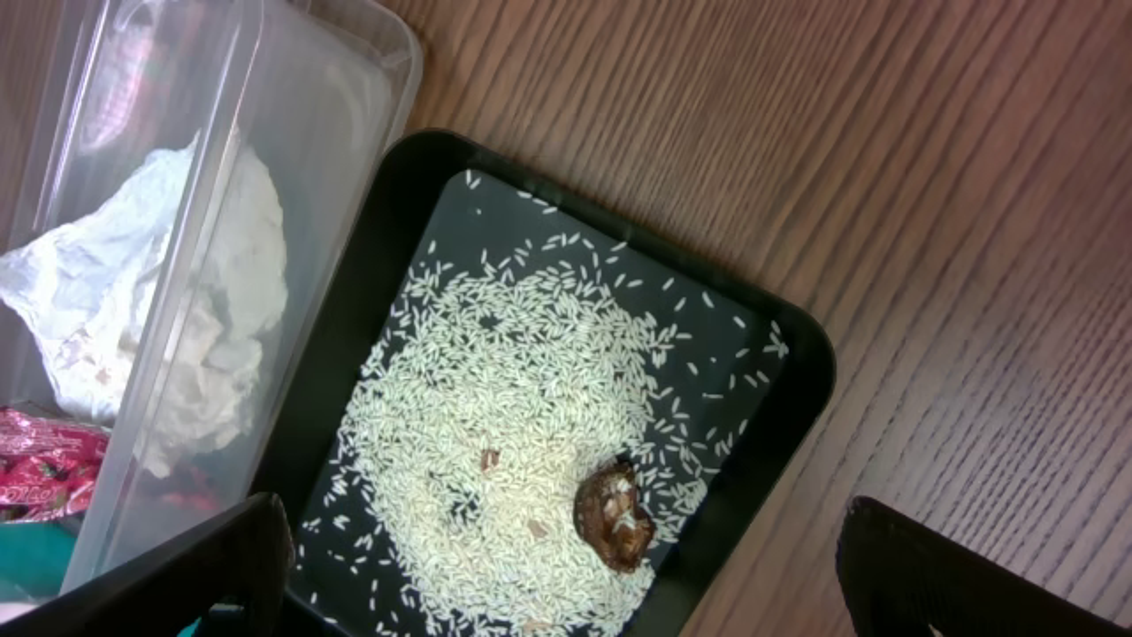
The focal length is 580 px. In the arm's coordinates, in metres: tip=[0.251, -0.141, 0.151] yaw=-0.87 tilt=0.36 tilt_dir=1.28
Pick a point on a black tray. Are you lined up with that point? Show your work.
Black tray: at (430, 168)
Spot straight below the gripper: (635, 351)
Gap right in the picture ≈ -0.089 m
Gap up in the picture ≈ 0.078 m
Picture right, in the arm's axes = (cos(yaw), sin(yaw)) = (cos(-0.87), sin(-0.87)) = (0.645, -0.764)
Picture up, in the arm's axes = (-sin(yaw), cos(yaw)) = (0.764, 0.645)
Move = gap right * picture right + gap up * picture up = -0.089 * (0.645, -0.764) + 0.078 * (0.764, 0.645) = (0.002, 0.118) m
New position = tip + move = (0.251, -0.141) + (0.002, 0.118) = (0.253, -0.023) m
Distance to move = sqrt(0.002^2 + 0.118^2) = 0.118 m
Lined up (within 0.02 m)? 0.118 >= 0.02, so no
